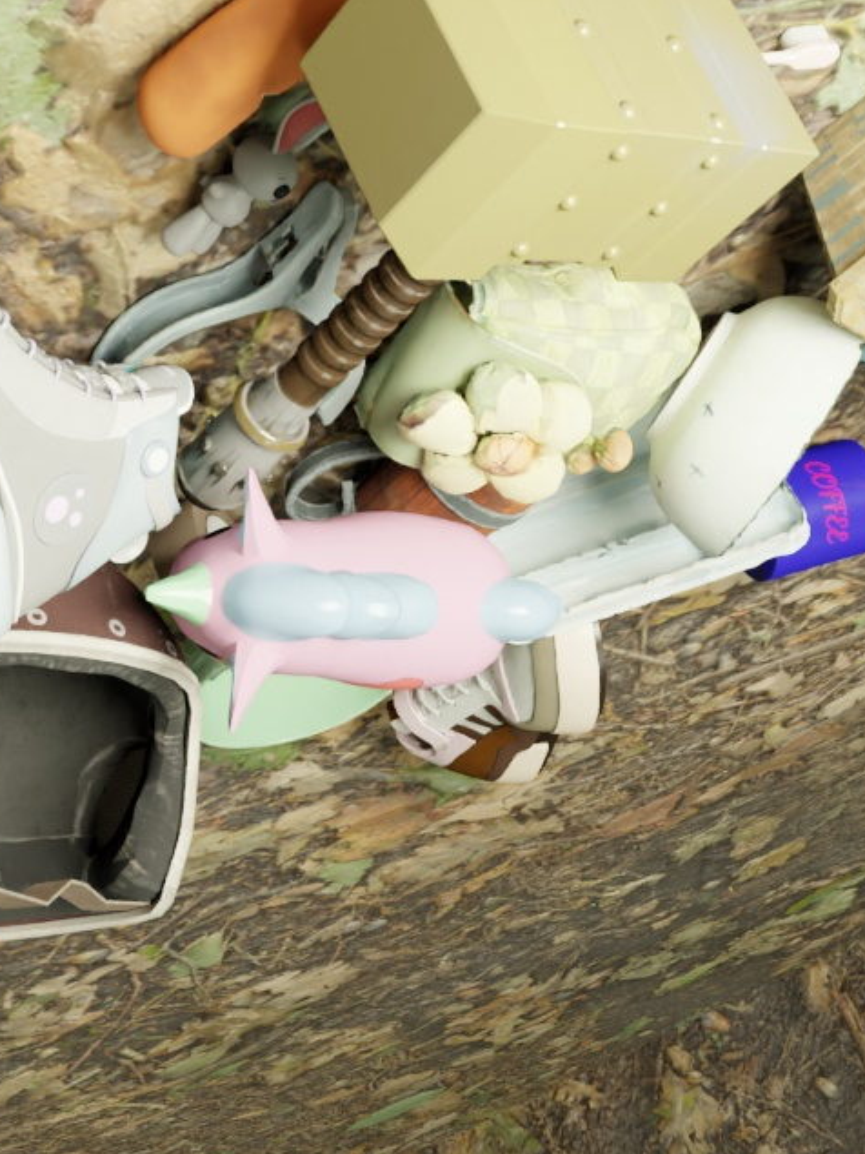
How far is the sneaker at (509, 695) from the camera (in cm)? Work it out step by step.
Edge pixels: (395, 736), (599, 652)
Real size across the line of sight ≈ 15.4 cm
Apparent size = sqrt((599 - 395)^2 + (736 - 652)^2) = 221 px
Focal length ≈ 1670 px
Distance = focal length * real size / apparent size = 1670 * 15.4 / 221 = 116.4 cm
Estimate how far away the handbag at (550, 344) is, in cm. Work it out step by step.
Edge pixels: (371, 364), (684, 373)
Real size across the line of sight ≈ 15.9 cm
Apparent size = sqrt((684 - 371)^2 + (373 - 364)^2) = 313 px
Distance = focal length * real size / apparent size = 1670 * 15.9 / 313 = 84.8 cm
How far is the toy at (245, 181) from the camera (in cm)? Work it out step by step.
Edge pixels: (310, 89), (177, 257)
Real size across the line of sight ≈ 9.1 cm
Apparent size = sqrt((310 - 177)^2 + (257 - 89)^2) = 214 px
Distance = focal length * real size / apparent size = 1670 * 9.1 / 214 = 71.0 cm
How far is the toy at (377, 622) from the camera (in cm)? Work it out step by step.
Edge pixels: (145, 598), (560, 601)
Real size across the line of sight ≈ 20.7 cm
Apparent size = sqrt((560 - 145)^2 + (601 - 598)^2) = 415 px
Distance = focal length * real size / apparent size = 1670 * 20.7 / 415 = 83.3 cm
